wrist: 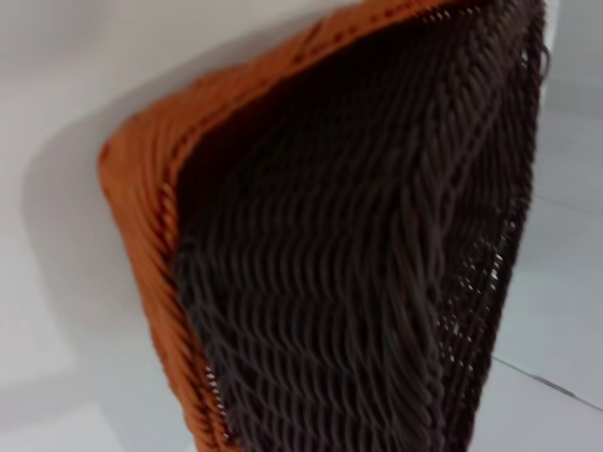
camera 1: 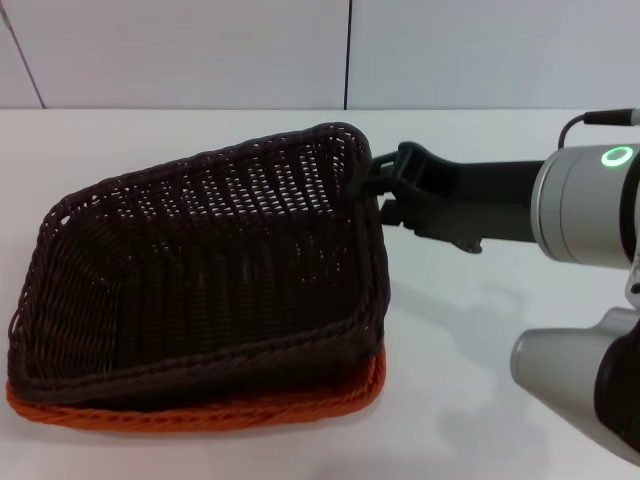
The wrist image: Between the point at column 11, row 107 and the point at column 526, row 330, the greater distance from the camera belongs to the point at column 526, row 330.
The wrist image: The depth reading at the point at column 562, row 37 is 67.8 cm.
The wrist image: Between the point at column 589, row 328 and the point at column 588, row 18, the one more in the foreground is the point at column 588, row 18.
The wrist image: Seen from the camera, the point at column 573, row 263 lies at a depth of 77.5 cm.
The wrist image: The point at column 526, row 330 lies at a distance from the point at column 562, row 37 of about 40.4 cm.
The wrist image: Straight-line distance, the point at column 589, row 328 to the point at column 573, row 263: 9.1 cm.
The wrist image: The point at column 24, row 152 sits 24.1 cm from the camera.
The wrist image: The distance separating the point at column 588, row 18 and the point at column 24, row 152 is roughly 63.4 cm.
